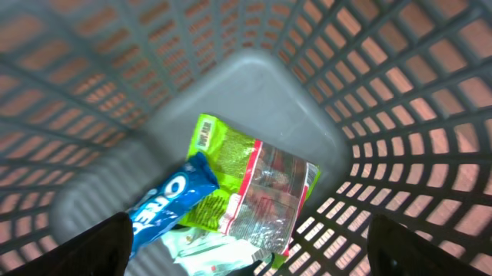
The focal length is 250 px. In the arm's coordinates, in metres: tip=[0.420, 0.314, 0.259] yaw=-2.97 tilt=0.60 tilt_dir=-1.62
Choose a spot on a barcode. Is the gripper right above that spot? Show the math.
Barcode: pixel (311, 172)
Spot straight below the gripper: (220, 188)
Gap right in the image ≈ 0.117 m
Gap up in the image ≈ 0.018 m
Image right, in the arm's axes = (cos(yaw), sin(yaw)) = (cos(-2.97), sin(-2.97)) = (-0.985, -0.171)
Image up, in the arm's axes = (-sin(yaw), cos(yaw)) = (0.171, -0.985)
Move = gap right · image right + gap up · image up = 0.117 · (-0.985, -0.171) + 0.018 · (0.171, -0.985) = (-0.112, -0.038) m
Target = tip + move = (0.420, 0.314) + (-0.112, -0.038) = (0.308, 0.276) m
Length of the move = √((-0.112)² + (-0.038)²) = 0.118 m
Lined up (within 0.02 m)? 0.118 ≥ 0.02, so no
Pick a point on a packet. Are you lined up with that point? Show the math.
Packet: pixel (248, 211)
Spot straight below the gripper: (220, 188)
Gap right in the image ≈ 0.032 m
Gap up in the image ≈ -0.026 m
Image right, in the arm's axes = (cos(yaw), sin(yaw)) = (cos(-2.97), sin(-2.97)) = (-0.985, -0.171)
Image up, in the arm's axes = (-sin(yaw), cos(yaw)) = (0.171, -0.985)
Move = gap right · image right + gap up · image up = 0.032 · (-0.985, -0.171) + (-0.026) · (0.171, -0.985) = (-0.036, 0.020) m
Target = tip + move = (0.420, 0.314) + (-0.036, 0.020) = (0.384, 0.334) m
Length of the move = √((-0.036)² + 0.020²) = 0.041 m
Lined up (within 0.02 m)? 0.041 ≥ 0.02, so no
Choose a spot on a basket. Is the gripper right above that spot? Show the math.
Basket: pixel (349, 80)
Spot straight below the gripper: (220, 188)
Gap right in the image ≈ 0.132 m
Gap up in the image ≈ 0.118 m
Image right, in the arm's axes = (cos(yaw), sin(yaw)) = (cos(-2.97), sin(-2.97)) = (-0.985, -0.171)
Image up, in the arm's axes = (-sin(yaw), cos(yaw)) = (0.171, -0.985)
Move = gap right · image right + gap up · image up = 0.132 · (-0.985, -0.171) + 0.118 · (0.171, -0.985) = (-0.110, -0.139) m
Target = tip + move = (0.420, 0.314) + (-0.110, -0.139) = (0.310, 0.175) m
Length of the move = √((-0.110)² + (-0.139)²) = 0.177 m
Lined up (within 0.02 m)? 0.177 ≥ 0.02, so no
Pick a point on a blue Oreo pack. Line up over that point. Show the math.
Blue Oreo pack: pixel (170, 200)
Spot straight below the gripper: (220, 188)
Gap right in the image ≈ -0.056 m
Gap up in the image ≈ -0.013 m
Image right, in the arm's axes = (cos(yaw), sin(yaw)) = (cos(-2.97), sin(-2.97)) = (-0.985, -0.171)
Image up, in the arm's axes = (-sin(yaw), cos(yaw)) = (0.171, -0.985)
Move = gap right · image right + gap up · image up = -0.056 · (-0.985, -0.171) + (-0.013) · (0.171, -0.985) = (0.053, 0.022) m
Target = tip + move = (0.420, 0.314) + (0.053, 0.022) = (0.473, 0.336) m
Length of the move = √(0.053² + 0.022²) = 0.057 m
Lined up before the move (within 0.02 m)? 0.057 ≥ 0.02, so no
